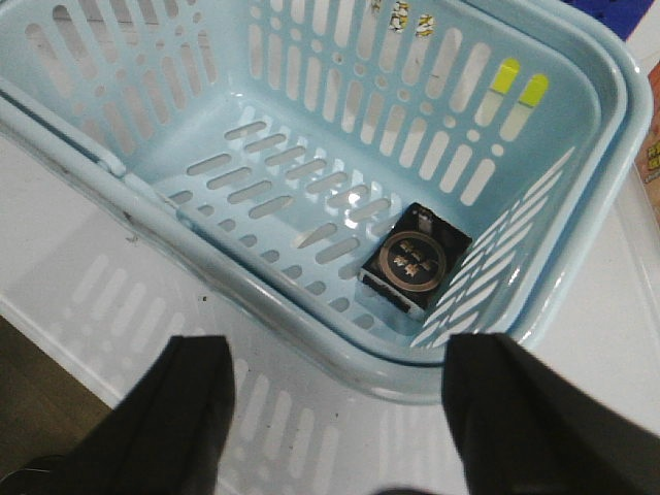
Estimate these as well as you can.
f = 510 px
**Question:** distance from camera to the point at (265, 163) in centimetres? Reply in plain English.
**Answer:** That's 43cm.

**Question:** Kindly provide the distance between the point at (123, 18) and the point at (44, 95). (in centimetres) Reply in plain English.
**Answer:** Somewhere around 7cm.

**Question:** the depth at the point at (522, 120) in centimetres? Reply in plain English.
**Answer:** It's 32cm away.

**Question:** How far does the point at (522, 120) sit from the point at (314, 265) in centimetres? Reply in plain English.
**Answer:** It's about 18cm.

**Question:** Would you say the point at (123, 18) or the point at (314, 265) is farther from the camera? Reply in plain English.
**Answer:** I'd go with the point at (314, 265).

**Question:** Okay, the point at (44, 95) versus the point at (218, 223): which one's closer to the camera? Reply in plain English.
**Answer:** The point at (44, 95) is closest.

